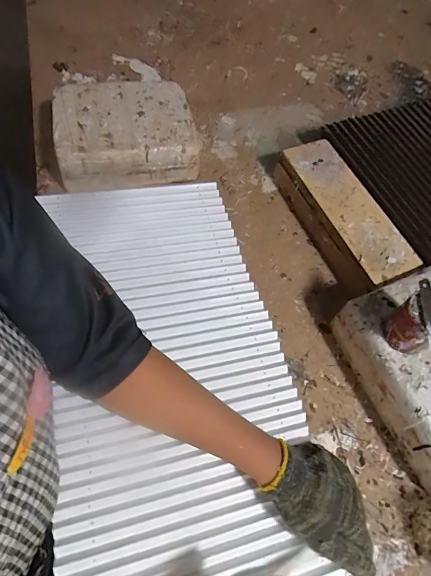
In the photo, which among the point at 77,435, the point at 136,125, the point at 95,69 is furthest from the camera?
the point at 95,69

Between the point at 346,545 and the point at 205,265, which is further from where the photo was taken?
the point at 205,265

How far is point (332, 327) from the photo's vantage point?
608mm

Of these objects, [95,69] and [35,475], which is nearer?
[35,475]

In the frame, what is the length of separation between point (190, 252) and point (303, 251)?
239 millimetres

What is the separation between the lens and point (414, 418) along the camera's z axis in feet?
1.614

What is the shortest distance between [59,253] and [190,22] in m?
0.796

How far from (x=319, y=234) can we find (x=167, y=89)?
381 millimetres

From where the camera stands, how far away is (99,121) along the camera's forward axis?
0.625m

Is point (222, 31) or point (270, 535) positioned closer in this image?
point (270, 535)

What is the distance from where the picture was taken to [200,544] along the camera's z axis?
38.8 cm

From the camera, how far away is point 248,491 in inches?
16.30

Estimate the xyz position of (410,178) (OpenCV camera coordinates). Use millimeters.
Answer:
(354, -198, 675)

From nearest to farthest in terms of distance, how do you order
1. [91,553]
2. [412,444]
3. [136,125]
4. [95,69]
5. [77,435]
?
[91,553] < [77,435] < [412,444] < [136,125] < [95,69]

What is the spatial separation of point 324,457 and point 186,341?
21.6 centimetres

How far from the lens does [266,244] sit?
0.687 meters

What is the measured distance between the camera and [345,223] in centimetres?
63.6

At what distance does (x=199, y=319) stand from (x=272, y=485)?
0.738ft

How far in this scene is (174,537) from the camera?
0.388m

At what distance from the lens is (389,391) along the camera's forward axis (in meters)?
0.521

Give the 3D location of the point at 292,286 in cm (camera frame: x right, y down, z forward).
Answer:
(13.7, -0.2, 66.0)

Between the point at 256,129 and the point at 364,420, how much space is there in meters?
0.605

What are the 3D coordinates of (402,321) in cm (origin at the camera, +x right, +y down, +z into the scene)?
(24.2, 4.4, 48.0)
